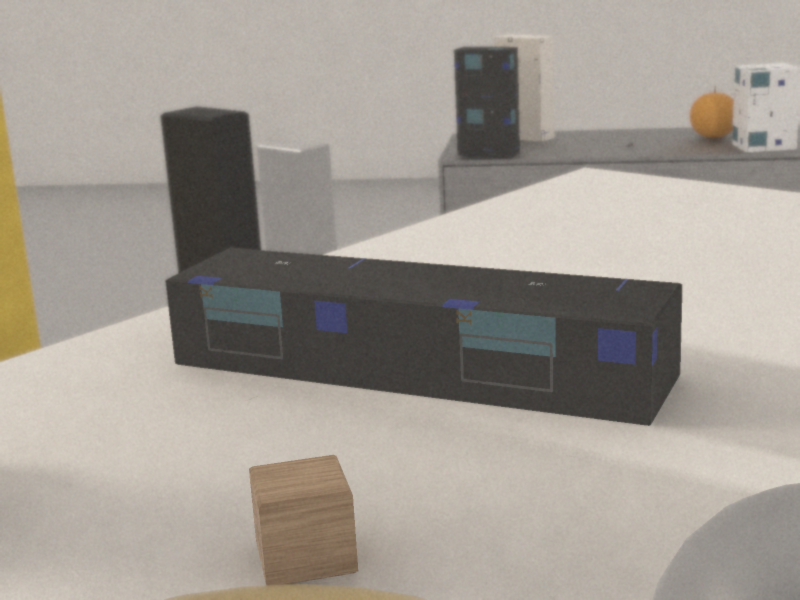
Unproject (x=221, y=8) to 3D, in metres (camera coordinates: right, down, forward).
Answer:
(-0.590, -0.964, 3.867)

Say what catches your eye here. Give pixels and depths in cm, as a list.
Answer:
- box (434, 330): 41.7 cm

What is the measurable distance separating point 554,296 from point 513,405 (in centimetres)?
4.1

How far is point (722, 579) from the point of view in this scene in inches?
7.85

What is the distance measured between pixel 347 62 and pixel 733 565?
3.765 metres

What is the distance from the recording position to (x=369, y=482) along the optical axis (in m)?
0.366

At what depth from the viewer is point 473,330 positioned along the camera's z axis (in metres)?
0.411

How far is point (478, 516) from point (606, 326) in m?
0.086

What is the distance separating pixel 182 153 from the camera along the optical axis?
1.549 metres

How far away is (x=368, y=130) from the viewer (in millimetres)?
3927

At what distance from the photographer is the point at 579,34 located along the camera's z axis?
373.3cm

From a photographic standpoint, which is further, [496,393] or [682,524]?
[496,393]

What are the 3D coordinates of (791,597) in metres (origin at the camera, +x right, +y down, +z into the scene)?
(0.064, 0.048, 0.190)

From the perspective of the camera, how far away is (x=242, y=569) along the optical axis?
32.0 cm

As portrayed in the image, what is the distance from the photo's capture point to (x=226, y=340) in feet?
1.502

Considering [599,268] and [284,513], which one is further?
[599,268]

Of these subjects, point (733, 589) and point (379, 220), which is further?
point (379, 220)

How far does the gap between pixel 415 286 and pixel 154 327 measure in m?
0.143
